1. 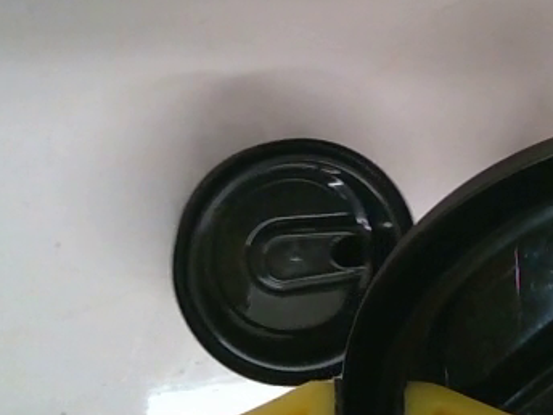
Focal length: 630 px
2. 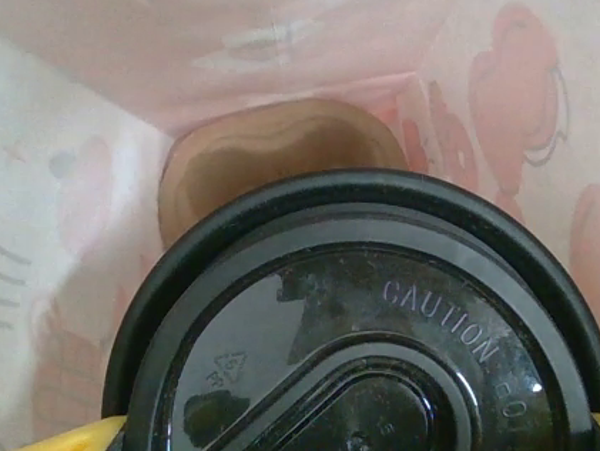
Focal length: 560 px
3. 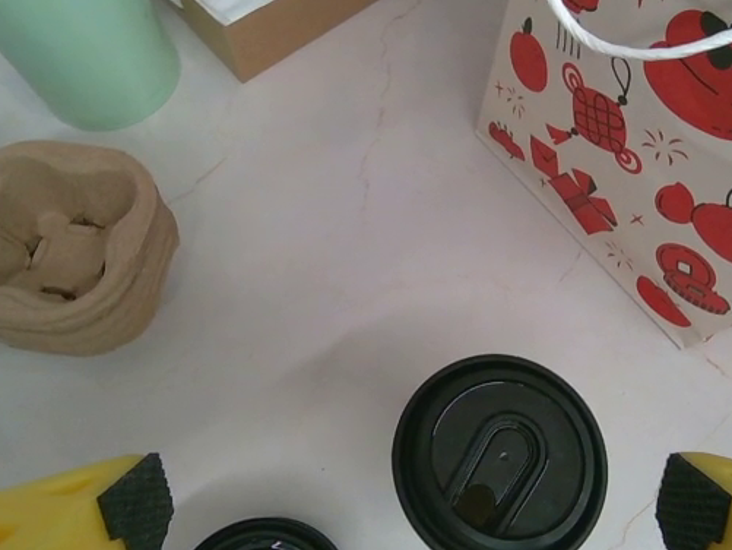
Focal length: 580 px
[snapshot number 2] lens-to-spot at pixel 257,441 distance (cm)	8.6
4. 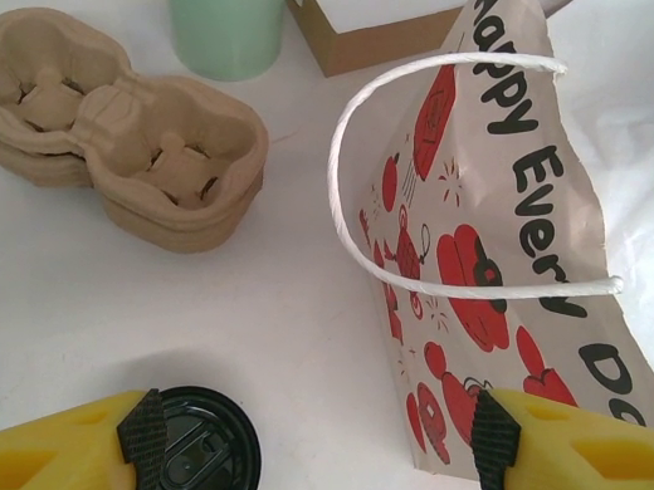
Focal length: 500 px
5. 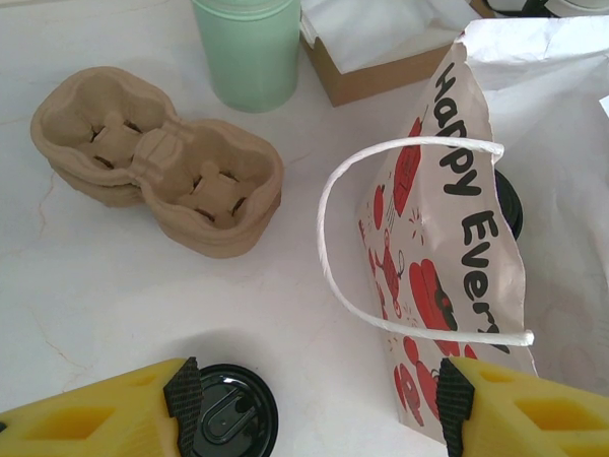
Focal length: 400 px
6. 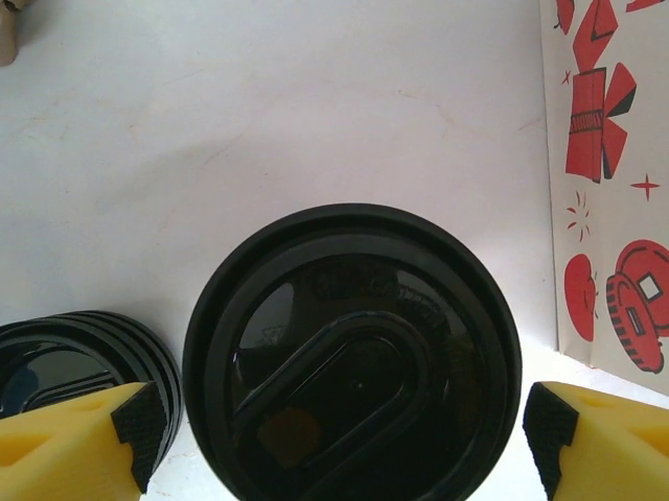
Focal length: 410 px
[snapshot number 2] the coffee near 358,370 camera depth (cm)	8.6
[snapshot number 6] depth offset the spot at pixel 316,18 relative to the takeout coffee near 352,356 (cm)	12.3
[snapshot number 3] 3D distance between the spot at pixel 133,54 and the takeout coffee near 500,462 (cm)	35.6
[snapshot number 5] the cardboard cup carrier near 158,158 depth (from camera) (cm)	33.9
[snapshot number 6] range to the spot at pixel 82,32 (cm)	22.0
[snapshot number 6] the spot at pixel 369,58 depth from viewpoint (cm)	22.1
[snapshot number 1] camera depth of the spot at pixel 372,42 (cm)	28.1
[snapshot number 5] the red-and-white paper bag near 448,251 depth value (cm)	18.9
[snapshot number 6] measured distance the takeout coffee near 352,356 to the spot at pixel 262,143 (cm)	15.2
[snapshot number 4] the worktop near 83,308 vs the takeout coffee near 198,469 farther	worktop
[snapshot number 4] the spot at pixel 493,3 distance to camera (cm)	18.9
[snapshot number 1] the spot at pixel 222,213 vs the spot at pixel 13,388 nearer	spot at pixel 222,213
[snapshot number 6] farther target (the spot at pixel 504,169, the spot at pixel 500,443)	spot at pixel 504,169
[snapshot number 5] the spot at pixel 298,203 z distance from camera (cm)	43.4
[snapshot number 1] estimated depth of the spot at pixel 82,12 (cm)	27.2
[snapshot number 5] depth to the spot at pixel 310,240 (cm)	42.2
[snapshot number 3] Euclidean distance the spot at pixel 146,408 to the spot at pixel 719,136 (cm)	34.1
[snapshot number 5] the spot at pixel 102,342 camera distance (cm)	37.9
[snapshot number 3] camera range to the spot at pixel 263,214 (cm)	40.7
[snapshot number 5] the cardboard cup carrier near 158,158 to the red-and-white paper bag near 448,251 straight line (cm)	25.4
